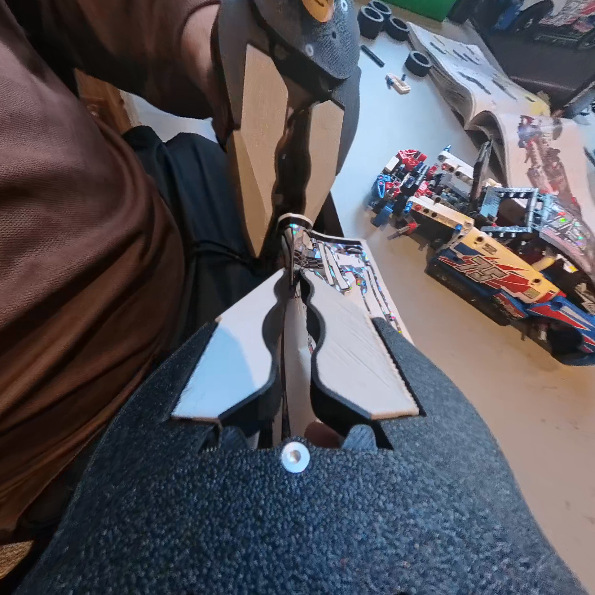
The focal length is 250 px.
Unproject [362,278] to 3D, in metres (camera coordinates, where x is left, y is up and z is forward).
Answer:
(-0.058, 0.017, 0.223)

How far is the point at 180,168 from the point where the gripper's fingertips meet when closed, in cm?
28.4

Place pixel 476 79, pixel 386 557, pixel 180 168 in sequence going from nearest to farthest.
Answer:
pixel 386 557 < pixel 180 168 < pixel 476 79

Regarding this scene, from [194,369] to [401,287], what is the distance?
0.700ft

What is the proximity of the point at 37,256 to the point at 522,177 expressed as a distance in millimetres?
535

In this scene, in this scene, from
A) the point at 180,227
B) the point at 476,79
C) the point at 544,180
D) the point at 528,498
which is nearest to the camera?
the point at 528,498

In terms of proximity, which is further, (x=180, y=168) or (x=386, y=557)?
(x=180, y=168)

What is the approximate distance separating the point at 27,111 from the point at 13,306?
11.8 cm

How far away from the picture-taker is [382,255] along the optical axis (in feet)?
0.818

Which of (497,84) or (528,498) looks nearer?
(528,498)

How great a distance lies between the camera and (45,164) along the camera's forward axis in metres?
0.143

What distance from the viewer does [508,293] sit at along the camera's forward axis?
238 millimetres

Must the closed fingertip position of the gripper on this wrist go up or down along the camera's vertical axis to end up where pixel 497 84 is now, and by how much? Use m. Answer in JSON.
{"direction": "up", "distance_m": 0.341}

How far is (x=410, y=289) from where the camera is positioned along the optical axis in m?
0.242

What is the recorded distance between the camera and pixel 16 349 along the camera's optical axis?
129 millimetres

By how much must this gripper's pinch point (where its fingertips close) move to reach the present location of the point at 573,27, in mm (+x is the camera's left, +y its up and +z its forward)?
(-472, 447, 273)

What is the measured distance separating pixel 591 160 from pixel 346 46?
0.642 meters

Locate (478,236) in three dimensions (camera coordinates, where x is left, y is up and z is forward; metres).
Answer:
(-0.162, 0.054, 0.223)

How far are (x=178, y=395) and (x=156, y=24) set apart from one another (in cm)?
26.6

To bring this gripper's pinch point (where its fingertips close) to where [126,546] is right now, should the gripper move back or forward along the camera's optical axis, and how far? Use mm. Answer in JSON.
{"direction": "back", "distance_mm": 113}

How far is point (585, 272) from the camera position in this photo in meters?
0.209

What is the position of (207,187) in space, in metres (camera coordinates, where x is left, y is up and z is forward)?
(0.119, 0.146, 0.330)

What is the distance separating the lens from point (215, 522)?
0.043m

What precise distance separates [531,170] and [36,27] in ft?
1.909

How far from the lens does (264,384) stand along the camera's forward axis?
71 millimetres

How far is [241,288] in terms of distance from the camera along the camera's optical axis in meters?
0.302

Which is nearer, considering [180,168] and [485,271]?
[485,271]
